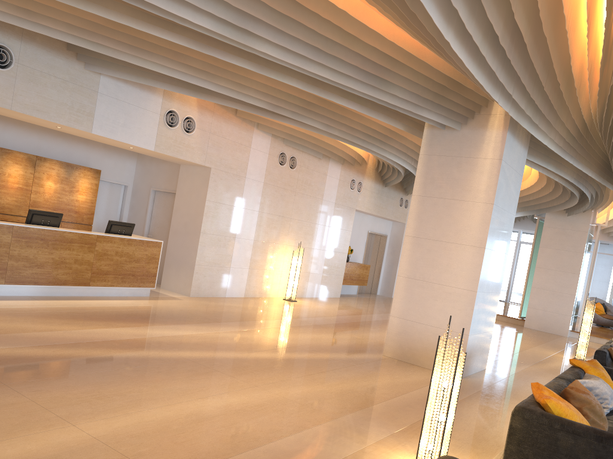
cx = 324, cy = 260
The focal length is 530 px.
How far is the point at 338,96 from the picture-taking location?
7.36 meters

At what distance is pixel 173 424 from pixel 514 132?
610cm

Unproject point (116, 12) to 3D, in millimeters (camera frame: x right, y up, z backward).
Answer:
(-2207, 2622, -5620)

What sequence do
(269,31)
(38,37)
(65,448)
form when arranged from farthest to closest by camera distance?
(38,37) > (269,31) > (65,448)

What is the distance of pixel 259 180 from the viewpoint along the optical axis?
1167 cm

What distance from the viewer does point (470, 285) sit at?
7500 mm

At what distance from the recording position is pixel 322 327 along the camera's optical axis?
9.70 m

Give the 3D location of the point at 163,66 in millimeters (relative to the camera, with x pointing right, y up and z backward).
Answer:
(-2258, 2715, -7438)

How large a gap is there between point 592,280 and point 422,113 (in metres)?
18.1

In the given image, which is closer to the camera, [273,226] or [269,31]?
[269,31]

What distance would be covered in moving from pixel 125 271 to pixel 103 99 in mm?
2864

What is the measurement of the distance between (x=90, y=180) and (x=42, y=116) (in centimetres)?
328

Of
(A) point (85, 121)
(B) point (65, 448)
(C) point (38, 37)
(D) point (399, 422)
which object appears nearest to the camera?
(B) point (65, 448)

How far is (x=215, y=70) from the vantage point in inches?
300

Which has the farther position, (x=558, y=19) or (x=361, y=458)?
(x=558, y=19)

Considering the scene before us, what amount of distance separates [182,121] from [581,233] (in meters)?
11.8

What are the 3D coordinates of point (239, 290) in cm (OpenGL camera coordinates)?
(-188, -67, -1175)

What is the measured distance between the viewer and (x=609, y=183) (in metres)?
10.1

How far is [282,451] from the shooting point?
3.96 metres

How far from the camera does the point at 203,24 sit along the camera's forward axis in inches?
209

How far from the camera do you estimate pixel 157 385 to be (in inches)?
194

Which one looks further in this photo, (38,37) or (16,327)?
(38,37)

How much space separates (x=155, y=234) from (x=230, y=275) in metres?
1.93
